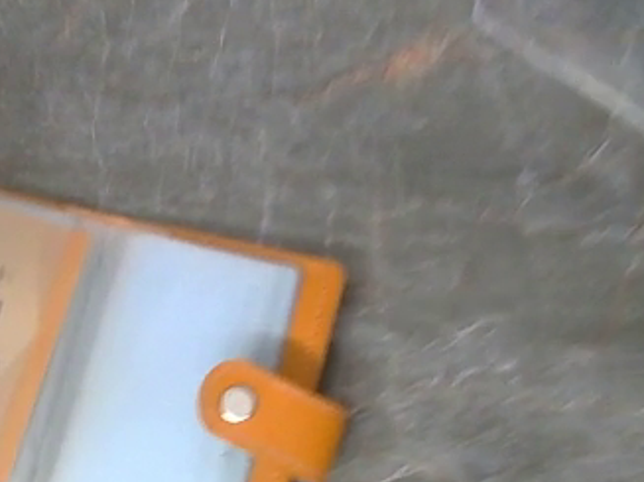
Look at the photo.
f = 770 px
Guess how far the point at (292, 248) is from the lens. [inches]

About 9.4in

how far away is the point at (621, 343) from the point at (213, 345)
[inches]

About 4.4in

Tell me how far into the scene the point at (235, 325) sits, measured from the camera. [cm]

About 22.1cm

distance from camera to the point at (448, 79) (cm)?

About 24.1cm

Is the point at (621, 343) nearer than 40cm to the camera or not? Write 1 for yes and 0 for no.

1

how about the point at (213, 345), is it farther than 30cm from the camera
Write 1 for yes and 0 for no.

0

